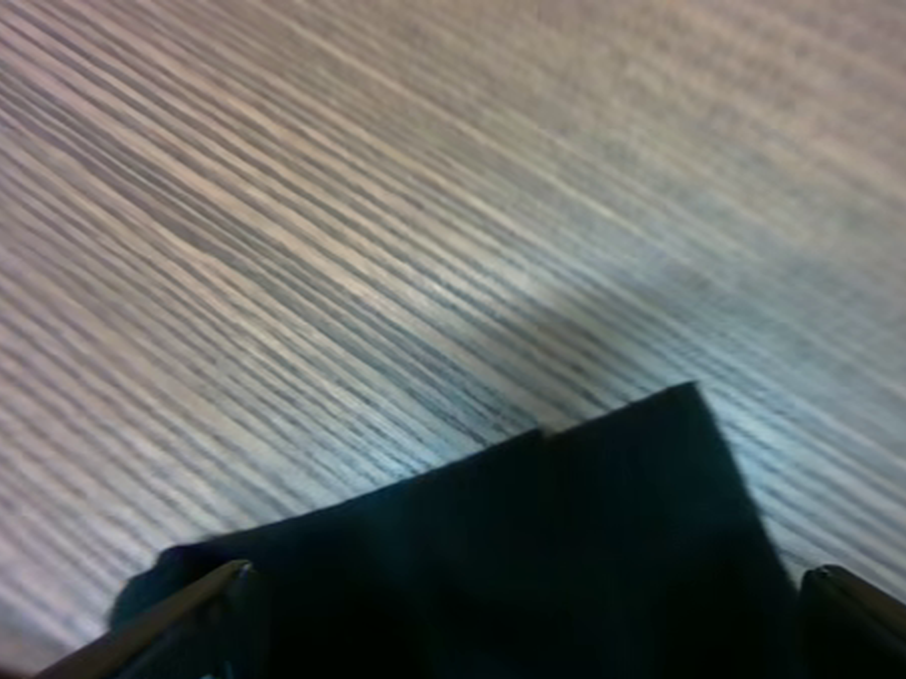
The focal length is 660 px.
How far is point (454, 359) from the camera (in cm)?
14.1
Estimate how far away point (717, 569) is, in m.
0.132
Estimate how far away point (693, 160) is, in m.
0.146
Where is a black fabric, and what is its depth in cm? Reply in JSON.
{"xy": [548, 585], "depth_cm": 13.3}
